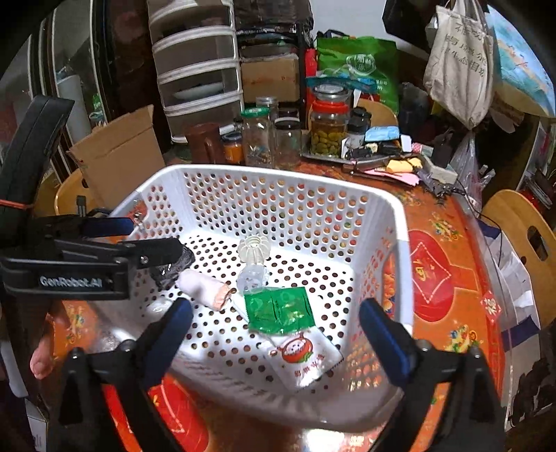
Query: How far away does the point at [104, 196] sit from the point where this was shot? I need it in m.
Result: 0.381 meters
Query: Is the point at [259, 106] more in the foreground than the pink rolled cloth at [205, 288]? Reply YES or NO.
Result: NO
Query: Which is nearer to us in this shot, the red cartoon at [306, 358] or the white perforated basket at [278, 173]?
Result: the red cartoon
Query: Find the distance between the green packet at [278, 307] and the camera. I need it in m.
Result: 0.213 meters
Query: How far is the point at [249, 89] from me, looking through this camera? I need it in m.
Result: 0.769 meters
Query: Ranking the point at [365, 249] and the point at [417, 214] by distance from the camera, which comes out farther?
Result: the point at [417, 214]
